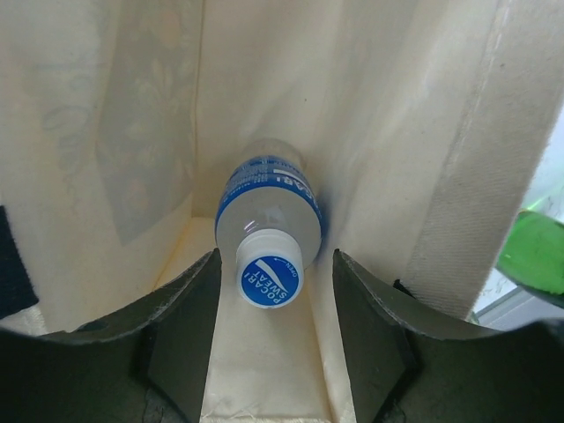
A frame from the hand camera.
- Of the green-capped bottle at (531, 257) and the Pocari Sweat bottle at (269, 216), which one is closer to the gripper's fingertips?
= Pocari Sweat bottle
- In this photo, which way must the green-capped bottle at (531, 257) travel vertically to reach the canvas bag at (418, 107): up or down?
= up
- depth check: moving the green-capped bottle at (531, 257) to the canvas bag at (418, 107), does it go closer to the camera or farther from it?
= closer
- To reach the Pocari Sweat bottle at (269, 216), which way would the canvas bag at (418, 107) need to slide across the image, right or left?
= left
